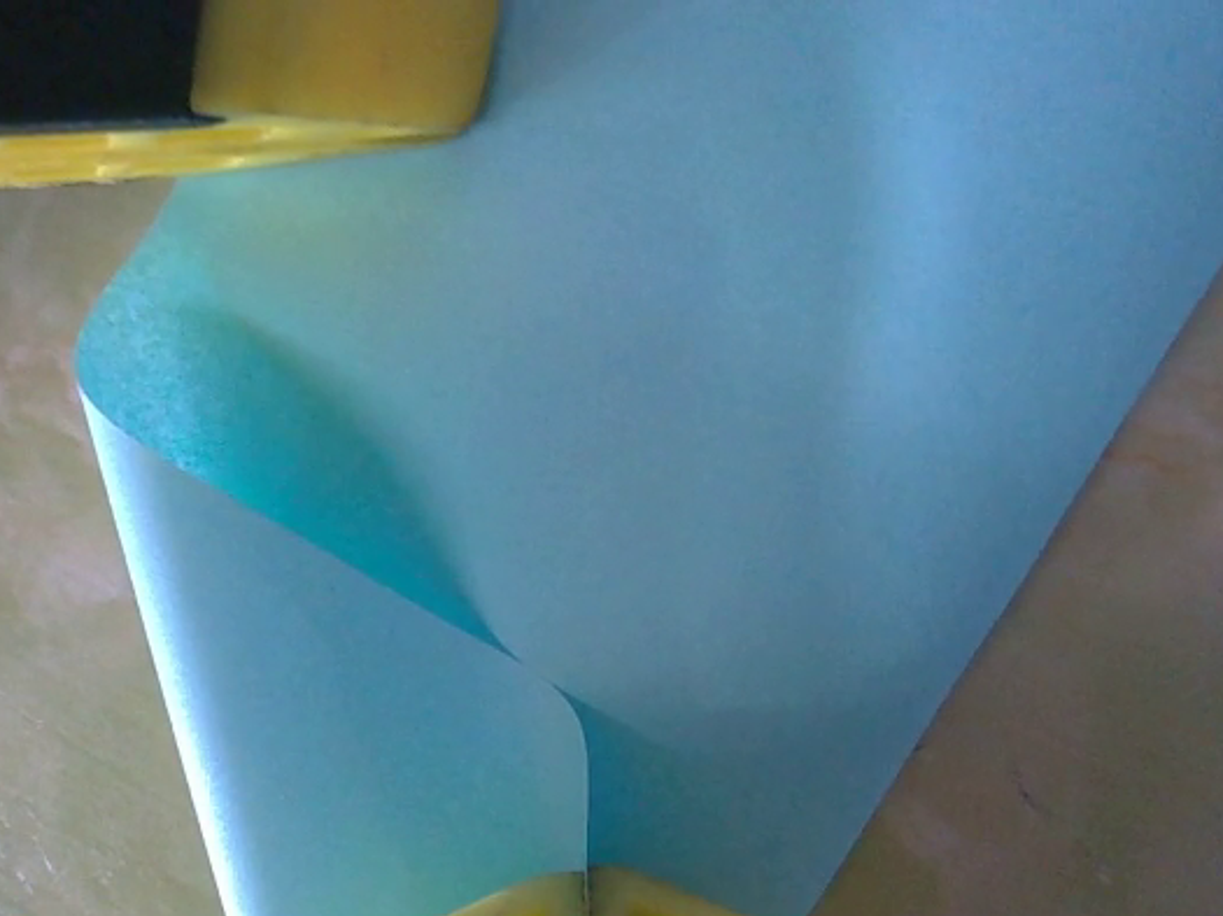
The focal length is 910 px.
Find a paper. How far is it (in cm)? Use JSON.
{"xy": [711, 378], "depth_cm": 8.6}
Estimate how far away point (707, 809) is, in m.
0.090
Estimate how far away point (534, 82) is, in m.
0.089
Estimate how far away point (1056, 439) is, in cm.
7.7
